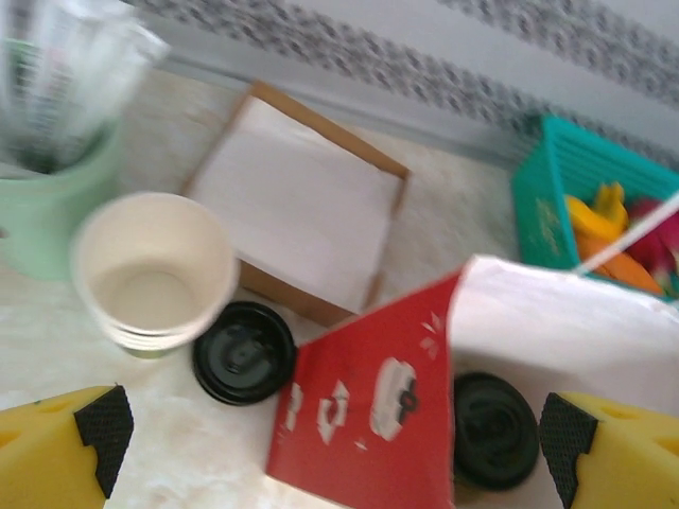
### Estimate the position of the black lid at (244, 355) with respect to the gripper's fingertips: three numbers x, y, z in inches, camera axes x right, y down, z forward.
(-3.1, 2.1, 11.1)

